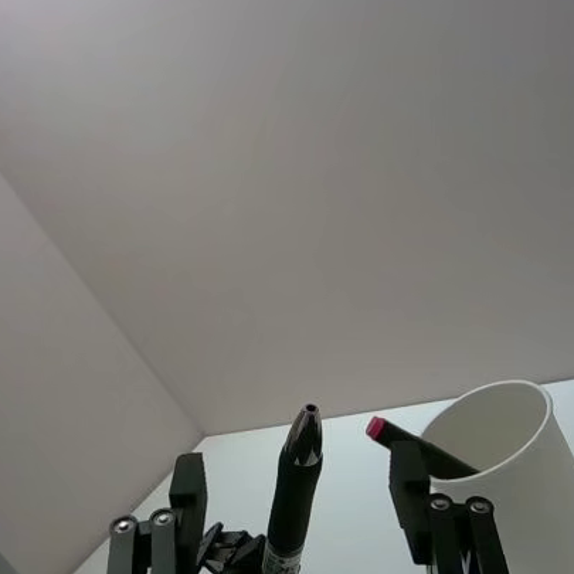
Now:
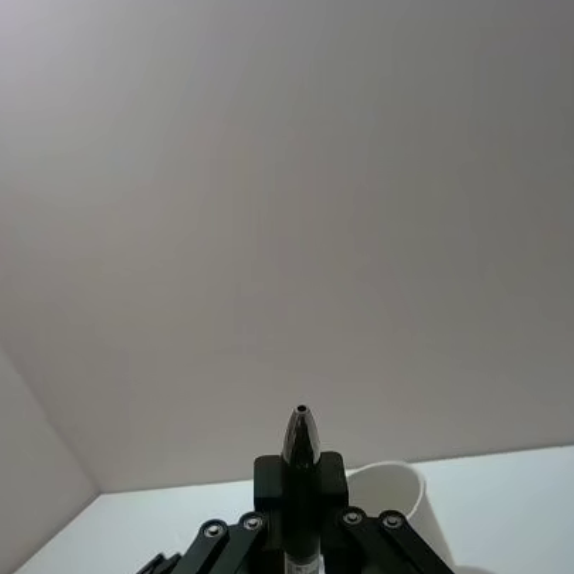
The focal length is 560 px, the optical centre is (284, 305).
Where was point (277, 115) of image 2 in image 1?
[359, 18]
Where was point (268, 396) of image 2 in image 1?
[366, 328]
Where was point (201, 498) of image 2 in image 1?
hidden
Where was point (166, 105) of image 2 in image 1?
[238, 26]
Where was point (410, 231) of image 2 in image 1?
[518, 132]
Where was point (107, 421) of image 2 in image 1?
[205, 365]
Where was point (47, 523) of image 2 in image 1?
[159, 464]
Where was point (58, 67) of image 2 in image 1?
[125, 3]
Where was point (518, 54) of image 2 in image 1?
out of view
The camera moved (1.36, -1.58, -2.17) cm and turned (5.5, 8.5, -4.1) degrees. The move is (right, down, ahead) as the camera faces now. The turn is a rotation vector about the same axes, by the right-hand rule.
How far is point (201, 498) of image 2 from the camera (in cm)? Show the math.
Match in image 1: hidden, so can't triangulate
Depth ≈ 74.0 cm
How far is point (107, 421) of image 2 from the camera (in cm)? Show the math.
Match in image 1: (205, 365)
Lens distortion: small
Without the rotation = (205, 365) rotated by (-5.5, -8.5, 4.1) degrees = (110, 414)
Shift in y = 414 − 421 = -7 px, too small to triangulate
Depth ≈ 82.8 cm
